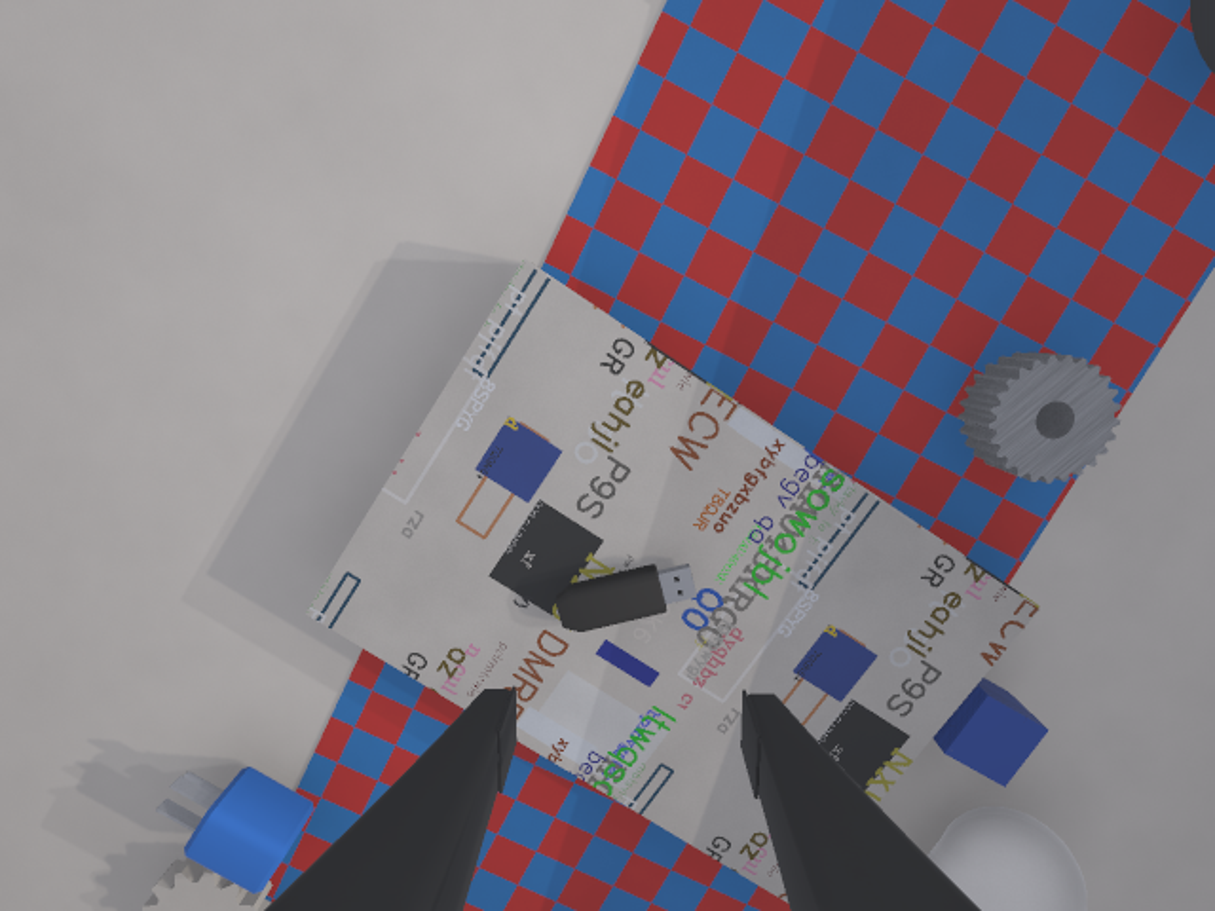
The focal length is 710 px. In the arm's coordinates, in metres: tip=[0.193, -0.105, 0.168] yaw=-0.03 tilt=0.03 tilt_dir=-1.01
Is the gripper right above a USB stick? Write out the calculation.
USB stick: at (623, 596)
Where the gripper would land: (623, 541)
Gap right in the picture ≈ 0.001 m
Gap up in the picture ≈ -0.018 m
Picture right, in the arm's axes = (cos(yaw), sin(yaw)) = (cos(-0.03), sin(-0.03)) = (1.000, -0.030)
Picture up, in the arm's axes = (-sin(yaw), cos(yaw)) = (0.030, 1.000)
Move = gap right * picture right + gap up * picture up = 0.001 * (1.000, -0.030) + (-0.018) * (0.030, 1.000) = (0.000, -0.018) m
Goal = tip + move = (0.193, -0.105) + (0.000, -0.018) = (0.193, -0.123) m
Length of the move = sqrt(0.000^2 + (-0.018)^2) = 0.018 m
Lined up (within 0.02 m)? 0.018 < 0.02, so yes
